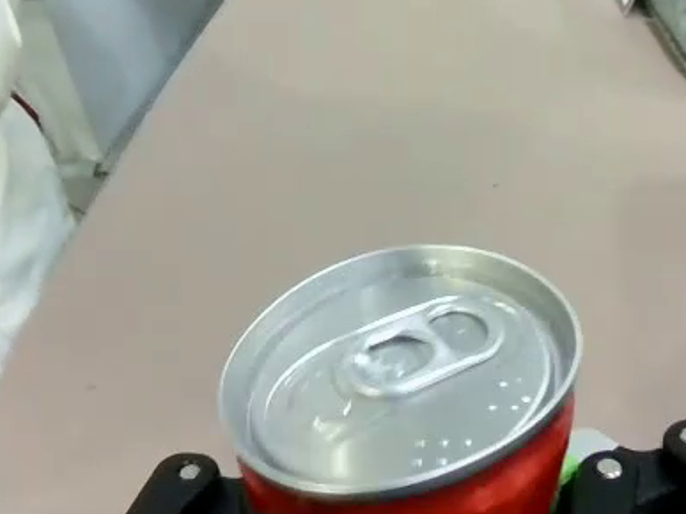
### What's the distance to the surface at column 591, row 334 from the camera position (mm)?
244 mm.

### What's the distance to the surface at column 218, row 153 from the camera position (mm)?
336 mm.

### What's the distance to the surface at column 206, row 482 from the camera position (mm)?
107 mm.

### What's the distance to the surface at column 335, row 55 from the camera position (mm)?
398 mm.

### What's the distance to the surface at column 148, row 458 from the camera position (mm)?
219 mm.

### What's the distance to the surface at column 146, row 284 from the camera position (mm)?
276 mm.

